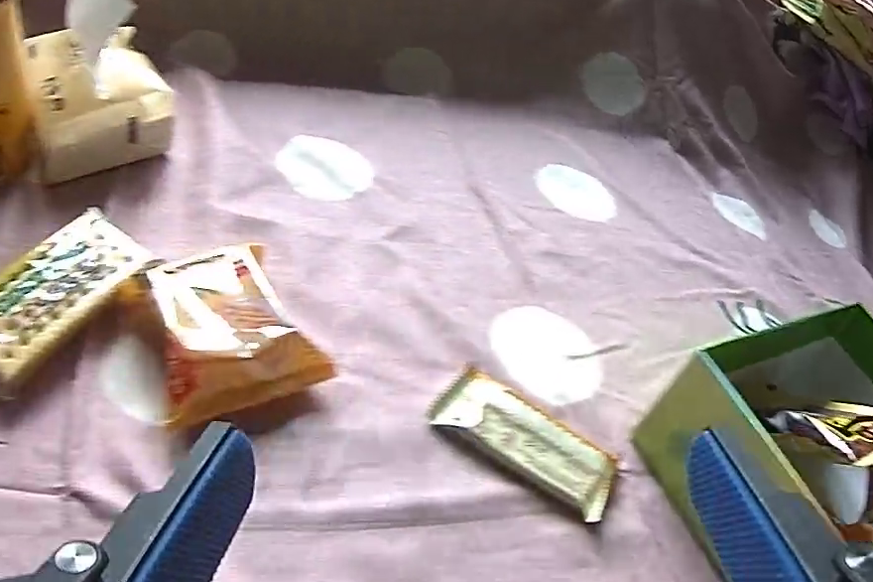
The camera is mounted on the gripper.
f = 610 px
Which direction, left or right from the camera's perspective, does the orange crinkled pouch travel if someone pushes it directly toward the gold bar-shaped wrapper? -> Right
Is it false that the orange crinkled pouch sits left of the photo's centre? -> No
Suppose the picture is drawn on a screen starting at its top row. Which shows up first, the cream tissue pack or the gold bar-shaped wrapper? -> The cream tissue pack
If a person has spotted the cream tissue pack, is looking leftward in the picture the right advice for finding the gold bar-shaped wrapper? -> No
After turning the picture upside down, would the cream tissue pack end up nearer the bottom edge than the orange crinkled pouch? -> Yes
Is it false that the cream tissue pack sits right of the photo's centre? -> Yes
